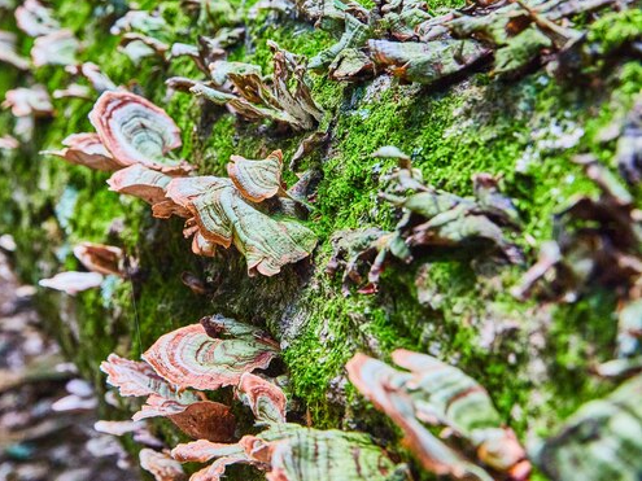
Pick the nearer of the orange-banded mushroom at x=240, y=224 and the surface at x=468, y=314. The surface at x=468, y=314
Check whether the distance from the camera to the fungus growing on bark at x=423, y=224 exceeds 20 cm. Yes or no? Yes
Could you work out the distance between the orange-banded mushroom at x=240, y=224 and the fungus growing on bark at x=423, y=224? 7.5 cm
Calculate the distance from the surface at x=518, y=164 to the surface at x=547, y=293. 5.1 cm
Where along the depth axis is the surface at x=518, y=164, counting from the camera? 30.0 cm
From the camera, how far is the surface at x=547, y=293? 27.1 cm
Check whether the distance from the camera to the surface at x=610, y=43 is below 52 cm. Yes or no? Yes
